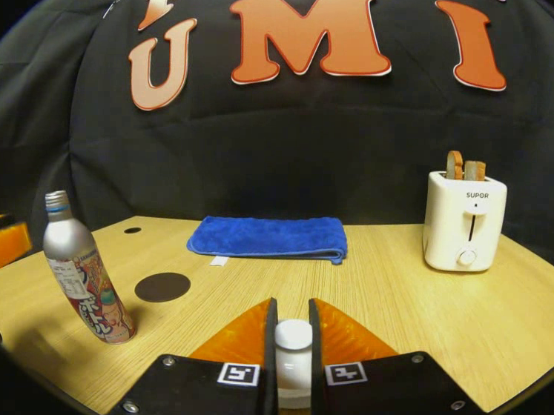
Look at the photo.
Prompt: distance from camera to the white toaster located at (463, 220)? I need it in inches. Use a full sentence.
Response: The distance between the camera and the white toaster located at (463, 220) comes out to 10.2 inches.

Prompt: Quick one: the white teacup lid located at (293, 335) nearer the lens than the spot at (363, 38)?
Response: yes

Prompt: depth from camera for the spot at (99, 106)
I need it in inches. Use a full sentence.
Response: As far as I can tell, the spot at (99, 106) is 24.6 inches from the camera.

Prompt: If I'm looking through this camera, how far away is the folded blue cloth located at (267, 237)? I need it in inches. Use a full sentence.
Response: The folded blue cloth located at (267, 237) is at a depth of 19.2 inches.

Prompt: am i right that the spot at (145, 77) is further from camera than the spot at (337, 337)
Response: yes

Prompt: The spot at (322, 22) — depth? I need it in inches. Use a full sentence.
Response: The distance from the camera to the spot at (322, 22) is 14.1 inches.

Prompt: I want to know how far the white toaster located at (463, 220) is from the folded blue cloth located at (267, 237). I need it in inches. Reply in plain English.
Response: Straight-line distance, the white toaster located at (463, 220) to the folded blue cloth located at (267, 237): 14.5 inches.

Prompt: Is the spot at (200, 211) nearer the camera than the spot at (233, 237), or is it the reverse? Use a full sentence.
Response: Between the spot at (200, 211) and the spot at (233, 237), the lens is nearest to the spot at (233, 237).

